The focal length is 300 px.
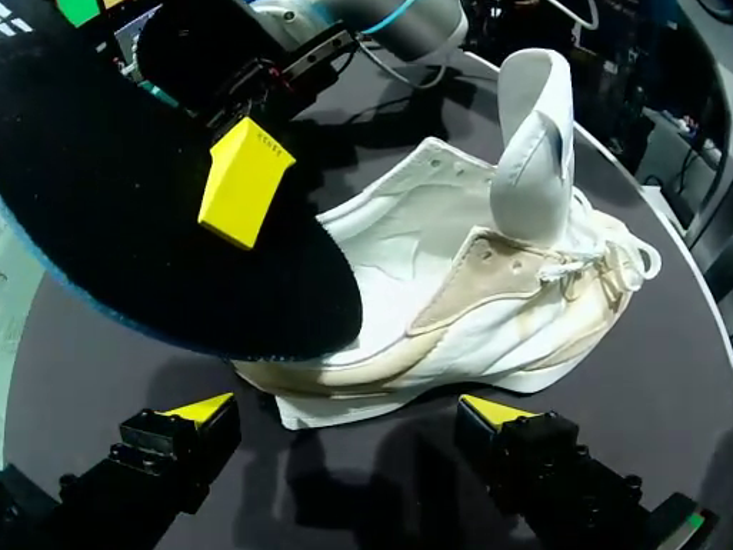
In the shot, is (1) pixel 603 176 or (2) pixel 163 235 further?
(1) pixel 603 176

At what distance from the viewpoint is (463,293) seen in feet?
0.33

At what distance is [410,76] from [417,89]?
0.290 ft

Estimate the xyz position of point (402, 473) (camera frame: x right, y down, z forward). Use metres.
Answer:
(0.022, 0.116, 0.149)

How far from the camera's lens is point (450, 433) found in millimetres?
160

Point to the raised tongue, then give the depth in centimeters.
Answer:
[535,136], 6.9 centimeters

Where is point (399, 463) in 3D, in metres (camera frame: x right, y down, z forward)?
(0.020, 0.111, 0.153)

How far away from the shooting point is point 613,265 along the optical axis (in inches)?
5.24

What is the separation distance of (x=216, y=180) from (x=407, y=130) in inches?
13.34

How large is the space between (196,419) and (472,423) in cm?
9.4

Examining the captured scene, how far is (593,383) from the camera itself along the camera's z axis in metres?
0.16

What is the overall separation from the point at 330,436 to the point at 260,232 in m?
0.13

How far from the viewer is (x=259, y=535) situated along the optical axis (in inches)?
4.99

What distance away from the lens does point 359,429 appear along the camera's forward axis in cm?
16.7

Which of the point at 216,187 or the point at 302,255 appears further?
the point at 302,255

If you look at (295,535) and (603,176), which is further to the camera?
(603,176)

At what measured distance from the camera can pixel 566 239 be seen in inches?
4.30

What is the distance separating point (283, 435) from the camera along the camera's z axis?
0.17 metres
